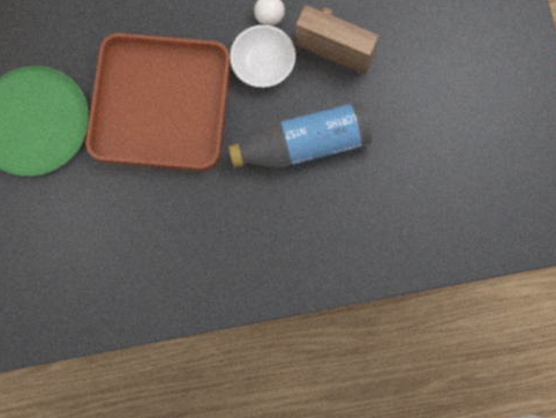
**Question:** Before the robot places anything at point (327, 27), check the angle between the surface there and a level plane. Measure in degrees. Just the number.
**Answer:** 0

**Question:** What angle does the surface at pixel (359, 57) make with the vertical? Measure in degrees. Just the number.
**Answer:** 1

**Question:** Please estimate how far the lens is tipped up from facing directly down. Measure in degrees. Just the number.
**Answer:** 9

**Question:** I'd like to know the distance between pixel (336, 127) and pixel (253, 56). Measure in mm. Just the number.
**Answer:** 175

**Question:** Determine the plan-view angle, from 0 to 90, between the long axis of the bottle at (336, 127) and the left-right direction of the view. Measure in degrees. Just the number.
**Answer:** 14

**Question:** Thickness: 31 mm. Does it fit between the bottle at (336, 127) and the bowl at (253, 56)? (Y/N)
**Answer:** Y

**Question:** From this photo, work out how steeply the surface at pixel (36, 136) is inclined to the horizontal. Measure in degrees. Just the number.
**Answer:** 0

